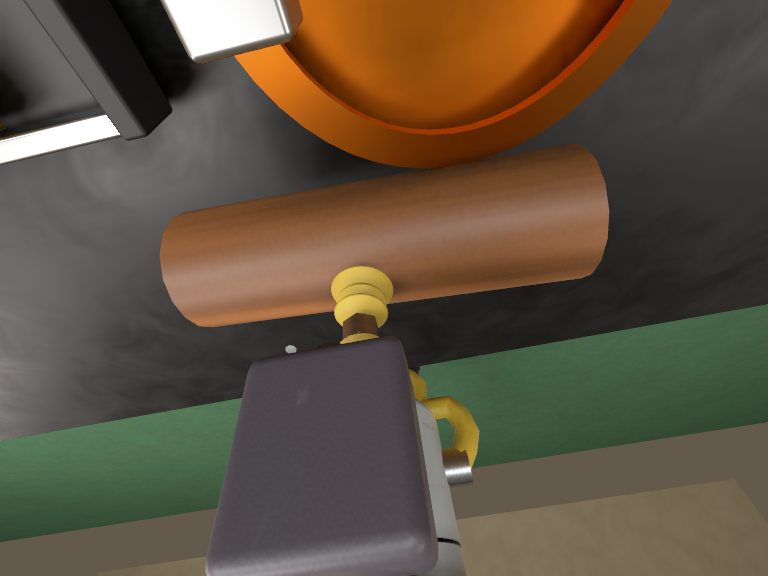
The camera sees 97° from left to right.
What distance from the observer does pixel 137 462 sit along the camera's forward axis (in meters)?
2.632

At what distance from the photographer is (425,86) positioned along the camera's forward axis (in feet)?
0.402

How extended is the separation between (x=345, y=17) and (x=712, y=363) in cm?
323.2

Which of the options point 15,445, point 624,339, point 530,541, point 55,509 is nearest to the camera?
point 624,339

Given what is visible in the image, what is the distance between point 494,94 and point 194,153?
18.1cm

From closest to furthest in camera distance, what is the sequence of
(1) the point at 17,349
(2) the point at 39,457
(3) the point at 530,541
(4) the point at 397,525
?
(4) the point at 397,525
(1) the point at 17,349
(2) the point at 39,457
(3) the point at 530,541

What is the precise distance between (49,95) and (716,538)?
7.221 metres

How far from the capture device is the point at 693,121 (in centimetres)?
22.6

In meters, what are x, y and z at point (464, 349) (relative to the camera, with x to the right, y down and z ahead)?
(0.093, 0.071, 0.393)

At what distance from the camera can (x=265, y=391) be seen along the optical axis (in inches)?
2.46

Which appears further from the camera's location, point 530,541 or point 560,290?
point 530,541

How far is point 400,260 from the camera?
0.128m

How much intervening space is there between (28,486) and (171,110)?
13.715 feet

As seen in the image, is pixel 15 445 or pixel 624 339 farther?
pixel 15 445

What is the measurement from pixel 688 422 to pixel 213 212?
430.5cm

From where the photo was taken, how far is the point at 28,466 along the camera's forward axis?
98.70 inches

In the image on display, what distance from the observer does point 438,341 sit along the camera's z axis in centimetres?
37.7

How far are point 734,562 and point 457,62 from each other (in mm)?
7130

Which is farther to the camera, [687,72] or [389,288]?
[687,72]

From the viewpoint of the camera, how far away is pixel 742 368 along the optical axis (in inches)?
95.48

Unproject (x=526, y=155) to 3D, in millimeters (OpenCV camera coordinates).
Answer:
(55, -51, 132)

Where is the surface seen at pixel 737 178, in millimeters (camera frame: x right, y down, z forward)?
(272, -84, 261)

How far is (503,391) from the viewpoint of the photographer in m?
2.344
